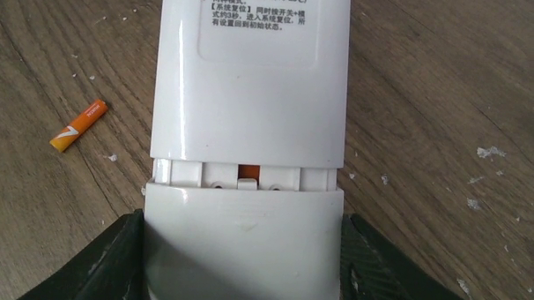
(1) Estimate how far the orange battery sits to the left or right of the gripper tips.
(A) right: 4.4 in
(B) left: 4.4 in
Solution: B
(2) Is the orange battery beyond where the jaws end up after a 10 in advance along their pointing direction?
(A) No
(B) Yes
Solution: A
